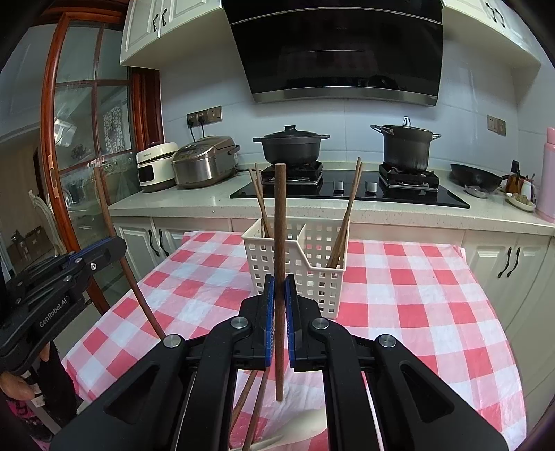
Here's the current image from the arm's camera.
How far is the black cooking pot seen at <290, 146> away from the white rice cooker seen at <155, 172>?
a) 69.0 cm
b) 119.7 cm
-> a
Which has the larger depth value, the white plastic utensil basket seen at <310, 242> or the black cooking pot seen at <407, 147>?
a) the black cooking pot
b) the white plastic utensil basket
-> a
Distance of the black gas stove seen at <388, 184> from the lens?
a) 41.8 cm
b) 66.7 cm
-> b
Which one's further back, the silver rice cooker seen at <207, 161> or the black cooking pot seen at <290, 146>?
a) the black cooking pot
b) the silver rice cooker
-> b
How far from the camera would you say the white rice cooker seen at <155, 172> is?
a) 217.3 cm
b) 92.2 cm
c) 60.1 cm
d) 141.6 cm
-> b
